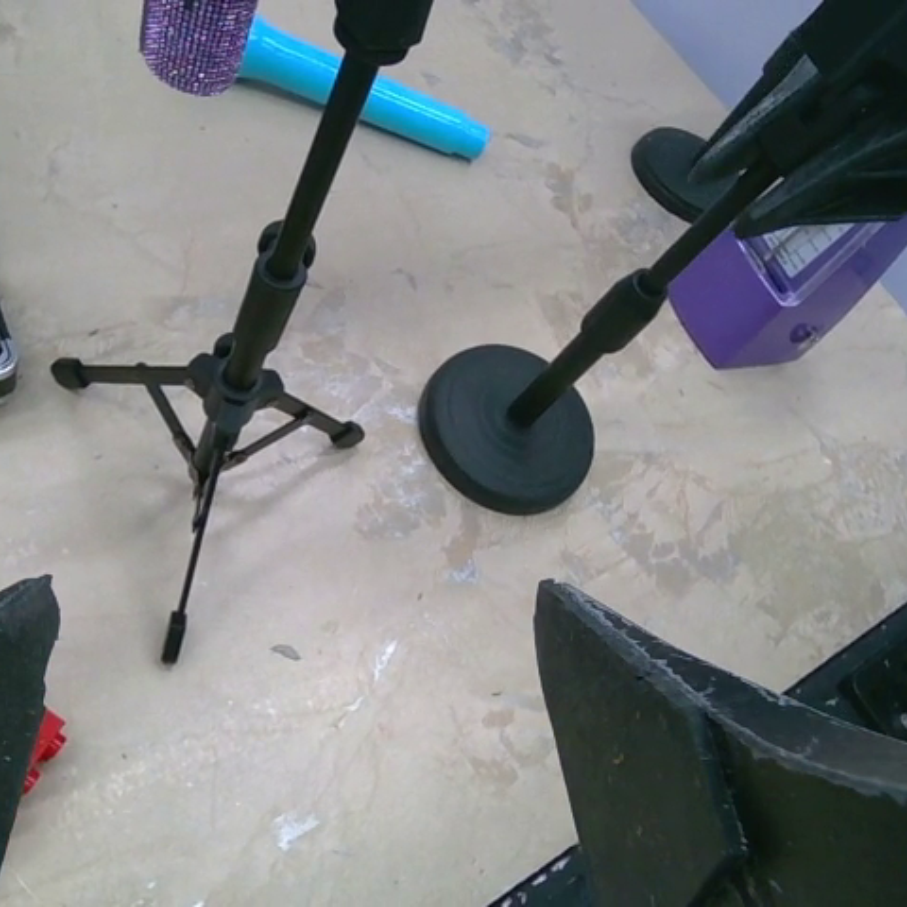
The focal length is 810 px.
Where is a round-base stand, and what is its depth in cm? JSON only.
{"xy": [518, 467], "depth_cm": 47.2}
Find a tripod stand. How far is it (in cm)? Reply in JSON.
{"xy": [235, 359], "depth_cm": 32.2}
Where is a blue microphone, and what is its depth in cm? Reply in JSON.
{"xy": [295, 67], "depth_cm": 57.2}
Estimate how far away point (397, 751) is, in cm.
38.4
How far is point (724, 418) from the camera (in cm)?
57.6
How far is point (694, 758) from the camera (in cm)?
8.5
